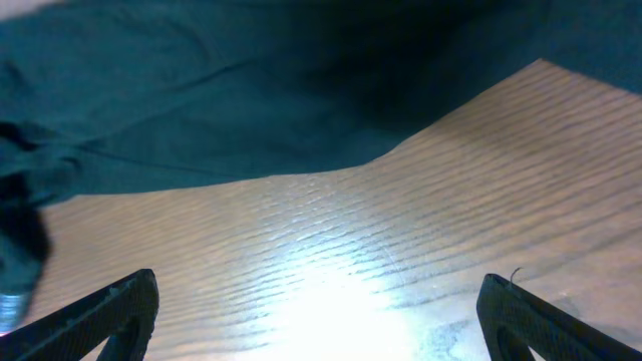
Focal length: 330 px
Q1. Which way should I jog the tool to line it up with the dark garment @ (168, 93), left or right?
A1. left

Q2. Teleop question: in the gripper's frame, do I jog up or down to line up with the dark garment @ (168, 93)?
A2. up

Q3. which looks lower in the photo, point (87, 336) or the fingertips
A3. point (87, 336)

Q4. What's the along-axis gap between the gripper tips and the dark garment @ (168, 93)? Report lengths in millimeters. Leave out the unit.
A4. 154

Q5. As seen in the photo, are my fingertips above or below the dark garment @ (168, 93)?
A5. below

